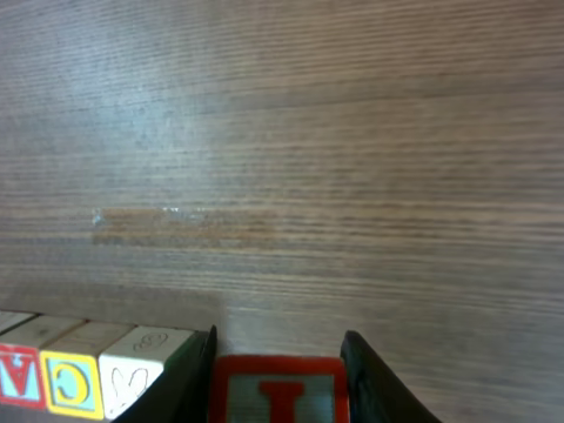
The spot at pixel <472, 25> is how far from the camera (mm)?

131 millimetres

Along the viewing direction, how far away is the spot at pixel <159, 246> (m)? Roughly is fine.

0.17 metres

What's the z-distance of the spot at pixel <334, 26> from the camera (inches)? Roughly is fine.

6 inches

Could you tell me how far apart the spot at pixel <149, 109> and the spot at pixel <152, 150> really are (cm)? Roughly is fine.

2 centimetres

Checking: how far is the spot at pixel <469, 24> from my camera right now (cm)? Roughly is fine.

13 centimetres

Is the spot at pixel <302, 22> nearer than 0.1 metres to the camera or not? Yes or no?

no

